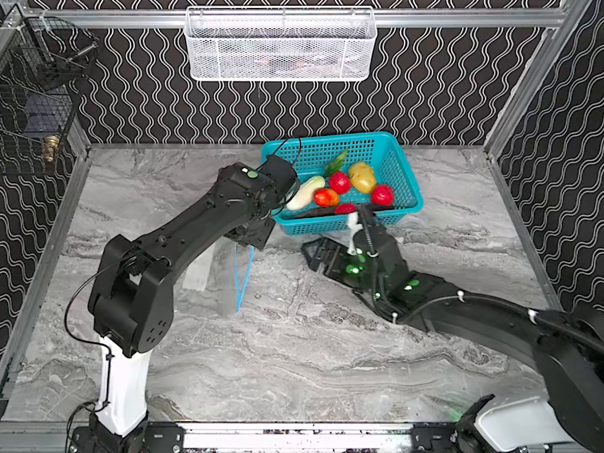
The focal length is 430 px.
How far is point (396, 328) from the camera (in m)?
0.901
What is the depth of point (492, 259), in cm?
100.3
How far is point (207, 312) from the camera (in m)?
0.923
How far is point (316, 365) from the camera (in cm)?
85.8
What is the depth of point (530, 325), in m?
0.496
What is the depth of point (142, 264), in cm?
53.7
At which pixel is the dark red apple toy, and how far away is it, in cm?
(340, 183), 107.8 cm
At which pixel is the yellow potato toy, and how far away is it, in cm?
(361, 177), 110.3 cm
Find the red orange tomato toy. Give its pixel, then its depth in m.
(324, 197), 1.045 m
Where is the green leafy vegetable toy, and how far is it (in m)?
(335, 166), 1.116 m
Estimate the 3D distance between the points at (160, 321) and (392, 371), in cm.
53.6
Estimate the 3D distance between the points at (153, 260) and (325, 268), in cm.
36.6
